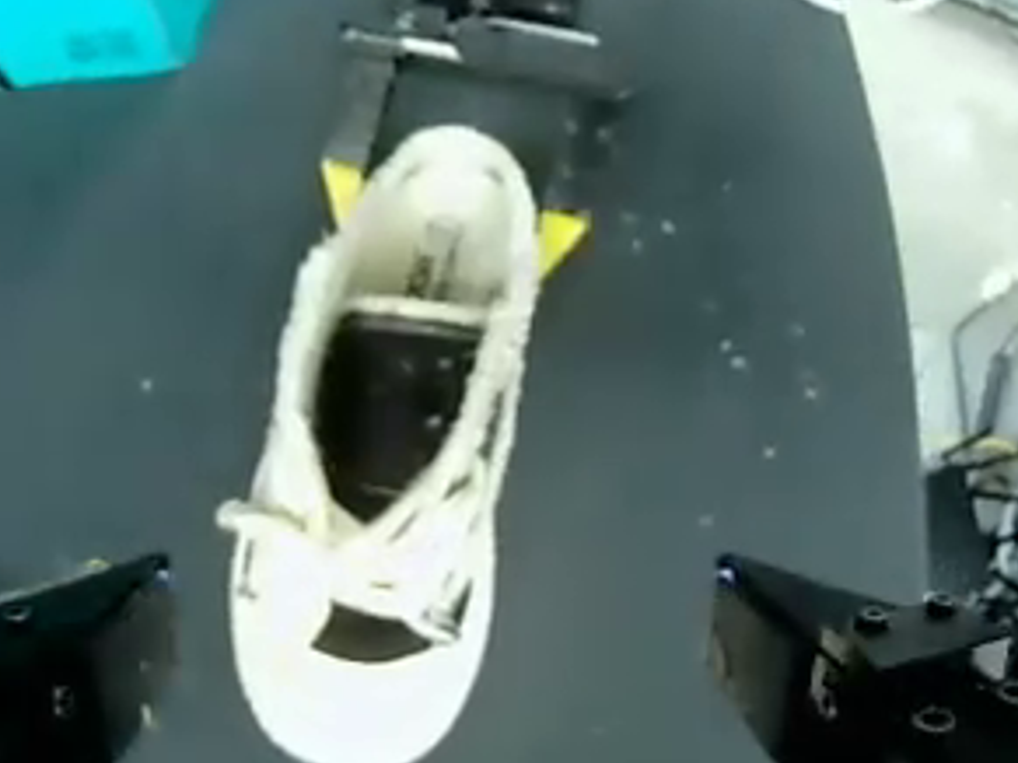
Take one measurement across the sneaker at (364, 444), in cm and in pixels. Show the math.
Actual span ≈ 7.4 cm
Edge pixels: (272, 431), (504, 465)
Apparent span = sqrt((504 - 272)^2 + (465 - 431)^2) = 234 px
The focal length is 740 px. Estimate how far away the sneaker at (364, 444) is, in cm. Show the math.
Depth = focal length * actual span / apparent span = 740 * 7.4 / 234 = 23.4 cm
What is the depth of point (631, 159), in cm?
37.0
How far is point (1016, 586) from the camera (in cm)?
77.5
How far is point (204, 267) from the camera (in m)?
0.354
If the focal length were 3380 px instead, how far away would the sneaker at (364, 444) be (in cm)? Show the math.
Depth = focal length * actual span / apparent span = 3380 * 7.4 / 234 = 106.9 cm
